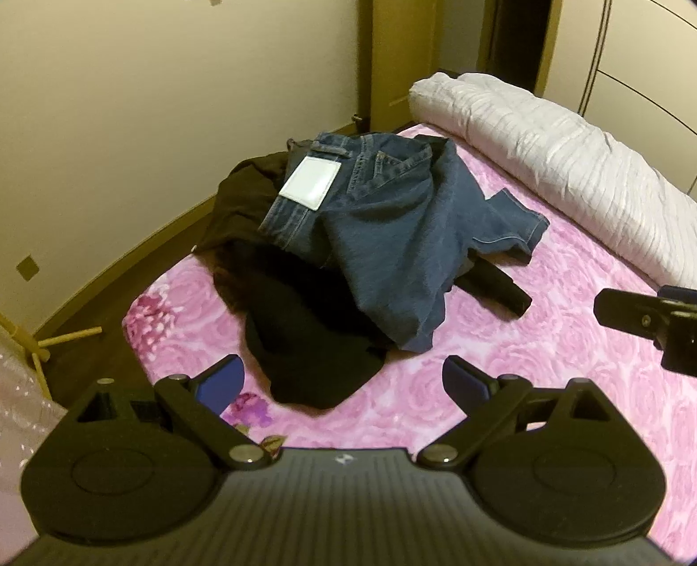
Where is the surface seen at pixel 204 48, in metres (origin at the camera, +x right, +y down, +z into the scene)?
(-0.595, -0.964, 1.016)

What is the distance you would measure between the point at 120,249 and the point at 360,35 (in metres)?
1.77

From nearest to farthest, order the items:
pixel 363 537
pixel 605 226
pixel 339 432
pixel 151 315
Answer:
1. pixel 363 537
2. pixel 339 432
3. pixel 151 315
4. pixel 605 226

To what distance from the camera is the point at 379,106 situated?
74.11 inches

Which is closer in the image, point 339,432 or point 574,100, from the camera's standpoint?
point 339,432

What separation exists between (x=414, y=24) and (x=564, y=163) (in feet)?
5.40

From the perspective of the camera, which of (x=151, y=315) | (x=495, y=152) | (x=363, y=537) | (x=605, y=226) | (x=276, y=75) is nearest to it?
(x=363, y=537)

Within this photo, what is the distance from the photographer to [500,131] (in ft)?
2.42

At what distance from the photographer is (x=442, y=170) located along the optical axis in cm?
40.7

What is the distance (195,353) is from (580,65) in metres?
2.36

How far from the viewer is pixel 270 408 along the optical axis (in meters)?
0.40

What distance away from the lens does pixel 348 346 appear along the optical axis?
0.42 m

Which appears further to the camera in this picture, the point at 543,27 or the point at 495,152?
the point at 543,27

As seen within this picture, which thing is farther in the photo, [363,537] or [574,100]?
[574,100]

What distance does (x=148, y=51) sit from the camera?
32.98 inches

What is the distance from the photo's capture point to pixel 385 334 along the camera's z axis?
39.7cm

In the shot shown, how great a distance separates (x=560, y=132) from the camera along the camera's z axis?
779mm

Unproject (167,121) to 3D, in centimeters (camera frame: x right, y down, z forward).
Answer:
(-75.5, -67.3, 110.8)

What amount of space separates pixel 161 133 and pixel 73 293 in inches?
32.52

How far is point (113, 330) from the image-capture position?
115.9 cm

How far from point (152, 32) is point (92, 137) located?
17.81 inches

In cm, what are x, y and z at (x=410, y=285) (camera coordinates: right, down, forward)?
(7.1, 0.3, 37.8)

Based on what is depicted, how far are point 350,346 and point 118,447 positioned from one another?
1.218 ft
